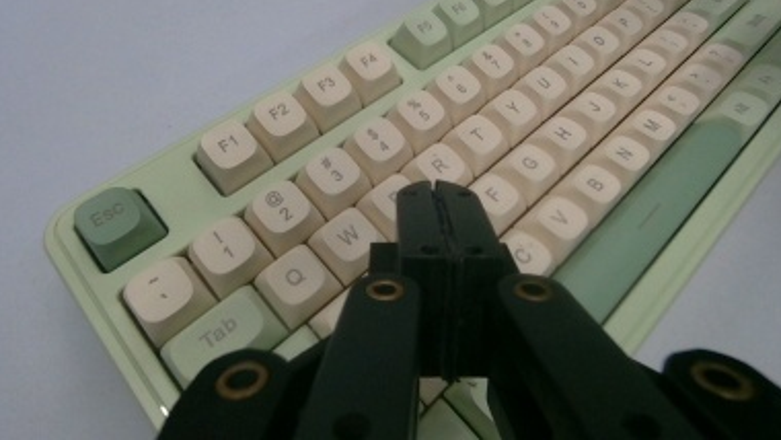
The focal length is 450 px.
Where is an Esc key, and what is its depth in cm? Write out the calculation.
Pixel: (114, 223)
Opposite edges: (98, 195), (137, 253)
Apparent size = sqrt((137 - 98)**2 + (253 - 195)**2) = 70 px
Actual size ~ 1.9 cm
Distance from the camera = focal length * actual size / apparent size = 450 * 1.9 / 70 = 12.2 cm
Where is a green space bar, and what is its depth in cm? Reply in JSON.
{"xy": [650, 216], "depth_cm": 13.8}
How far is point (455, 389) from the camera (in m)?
0.10
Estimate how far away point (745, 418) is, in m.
0.05
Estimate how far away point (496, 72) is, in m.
0.16
